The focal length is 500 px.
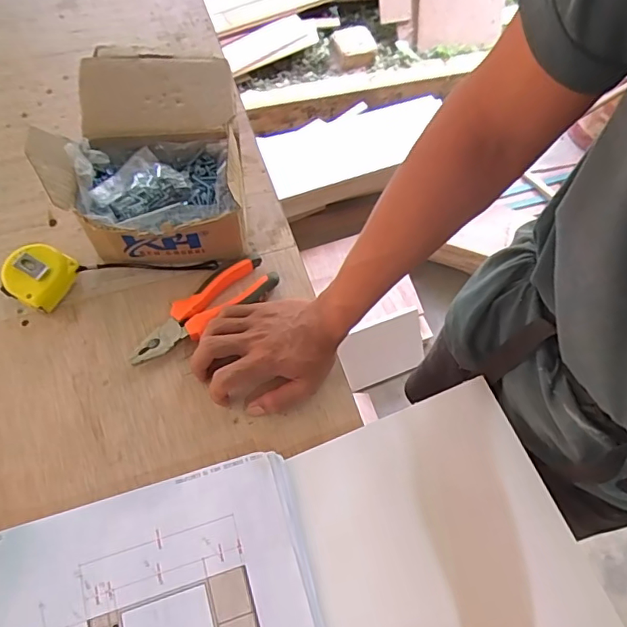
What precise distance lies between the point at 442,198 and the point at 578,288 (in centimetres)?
11.1

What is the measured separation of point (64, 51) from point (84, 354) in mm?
496

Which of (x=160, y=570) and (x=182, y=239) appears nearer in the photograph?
(x=160, y=570)

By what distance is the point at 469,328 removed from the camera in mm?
513

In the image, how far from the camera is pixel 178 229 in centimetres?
50.1

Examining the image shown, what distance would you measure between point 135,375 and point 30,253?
0.178m

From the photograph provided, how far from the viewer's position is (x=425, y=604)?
1.482ft

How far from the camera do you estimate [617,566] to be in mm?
1341

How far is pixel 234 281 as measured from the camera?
56.5cm

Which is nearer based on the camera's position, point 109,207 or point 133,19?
point 109,207

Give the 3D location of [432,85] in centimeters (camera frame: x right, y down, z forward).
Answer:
(59.3, -114.1, 252.3)

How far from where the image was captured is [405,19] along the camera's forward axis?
8.197ft

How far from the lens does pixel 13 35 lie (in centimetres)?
76.9

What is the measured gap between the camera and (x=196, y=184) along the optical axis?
54.9cm

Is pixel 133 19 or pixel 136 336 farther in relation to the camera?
pixel 133 19

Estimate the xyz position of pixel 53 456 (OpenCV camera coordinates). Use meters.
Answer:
(-0.255, 0.140, 0.490)

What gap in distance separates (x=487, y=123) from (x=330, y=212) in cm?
133.9

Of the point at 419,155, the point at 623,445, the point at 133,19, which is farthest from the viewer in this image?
the point at 133,19

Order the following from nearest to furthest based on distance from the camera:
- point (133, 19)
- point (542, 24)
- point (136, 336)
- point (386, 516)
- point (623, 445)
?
point (542, 24) < point (623, 445) < point (386, 516) < point (136, 336) < point (133, 19)

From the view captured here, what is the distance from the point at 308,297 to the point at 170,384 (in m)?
0.174

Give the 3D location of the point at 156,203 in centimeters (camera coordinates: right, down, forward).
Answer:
(-16.5, -11.6, 52.7)

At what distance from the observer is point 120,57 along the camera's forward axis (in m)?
0.564

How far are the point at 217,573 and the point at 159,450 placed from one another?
129 mm
